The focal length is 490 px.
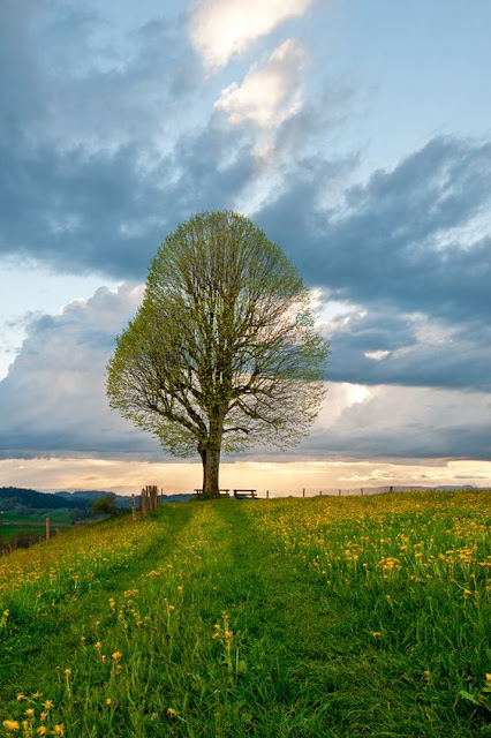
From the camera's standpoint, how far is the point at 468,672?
449cm

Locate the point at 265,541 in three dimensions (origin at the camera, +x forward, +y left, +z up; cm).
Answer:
(1398, -58, -495)

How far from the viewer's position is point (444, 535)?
10297 millimetres

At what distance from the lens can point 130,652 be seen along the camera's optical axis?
552cm

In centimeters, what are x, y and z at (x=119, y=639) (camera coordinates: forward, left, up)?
(599, 155, -333)

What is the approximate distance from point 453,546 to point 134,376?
1267 inches

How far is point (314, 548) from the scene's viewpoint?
10750 millimetres

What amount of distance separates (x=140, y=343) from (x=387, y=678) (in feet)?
113

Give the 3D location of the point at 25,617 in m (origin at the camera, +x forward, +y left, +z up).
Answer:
(8.38, 3.78, -4.27)

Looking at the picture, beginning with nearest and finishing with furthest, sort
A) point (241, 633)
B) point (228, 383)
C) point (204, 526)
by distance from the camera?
point (241, 633) < point (204, 526) < point (228, 383)

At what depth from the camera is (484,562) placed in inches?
289

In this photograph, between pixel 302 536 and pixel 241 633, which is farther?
pixel 302 536

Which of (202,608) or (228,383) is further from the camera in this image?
(228,383)

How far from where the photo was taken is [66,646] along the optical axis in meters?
7.02

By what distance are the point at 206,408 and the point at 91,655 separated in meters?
32.3

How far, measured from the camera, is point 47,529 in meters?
28.8

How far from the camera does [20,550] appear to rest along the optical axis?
28781 mm

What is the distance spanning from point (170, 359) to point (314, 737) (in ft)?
113

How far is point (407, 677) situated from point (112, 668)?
2.97 metres

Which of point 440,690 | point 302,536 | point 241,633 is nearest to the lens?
point 440,690

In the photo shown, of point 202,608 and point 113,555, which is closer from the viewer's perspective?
point 202,608

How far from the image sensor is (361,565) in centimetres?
852

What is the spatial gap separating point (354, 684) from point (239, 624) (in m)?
1.85
